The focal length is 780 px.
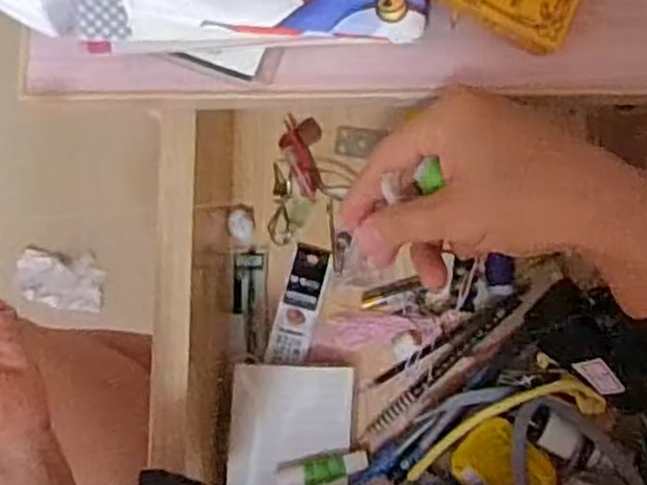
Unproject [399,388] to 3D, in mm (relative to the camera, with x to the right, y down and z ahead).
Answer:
(49, 91, 486)

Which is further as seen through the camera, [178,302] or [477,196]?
[178,302]

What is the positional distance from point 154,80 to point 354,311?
19.5 centimetres

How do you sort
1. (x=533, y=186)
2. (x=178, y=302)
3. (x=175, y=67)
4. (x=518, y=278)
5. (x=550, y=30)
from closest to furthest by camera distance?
(x=533, y=186), (x=550, y=30), (x=175, y=67), (x=178, y=302), (x=518, y=278)

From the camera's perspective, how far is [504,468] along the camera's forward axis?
1.499ft

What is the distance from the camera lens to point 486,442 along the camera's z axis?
0.46 meters

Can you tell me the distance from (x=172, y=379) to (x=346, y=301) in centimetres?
12.5

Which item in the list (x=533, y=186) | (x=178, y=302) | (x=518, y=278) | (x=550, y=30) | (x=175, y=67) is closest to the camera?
(x=533, y=186)

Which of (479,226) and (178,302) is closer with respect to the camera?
(479,226)

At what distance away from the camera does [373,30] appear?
351 millimetres

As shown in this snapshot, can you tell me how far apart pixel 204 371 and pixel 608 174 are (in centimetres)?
28.5

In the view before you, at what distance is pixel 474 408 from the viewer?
47.1 centimetres

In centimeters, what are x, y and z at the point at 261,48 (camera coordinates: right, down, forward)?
(-2.9, -9.3, 37.5)

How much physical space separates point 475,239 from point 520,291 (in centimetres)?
16.2

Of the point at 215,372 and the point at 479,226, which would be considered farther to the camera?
the point at 215,372

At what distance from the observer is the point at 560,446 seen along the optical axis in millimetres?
454

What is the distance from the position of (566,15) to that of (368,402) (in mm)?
265

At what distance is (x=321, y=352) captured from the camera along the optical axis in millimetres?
495

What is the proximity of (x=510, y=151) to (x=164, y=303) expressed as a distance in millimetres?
208

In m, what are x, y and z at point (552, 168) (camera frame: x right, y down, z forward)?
(0.093, -0.030, 0.306)

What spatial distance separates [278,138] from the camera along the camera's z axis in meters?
0.51

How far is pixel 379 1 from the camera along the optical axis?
1.145ft

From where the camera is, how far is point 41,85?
1.300 feet
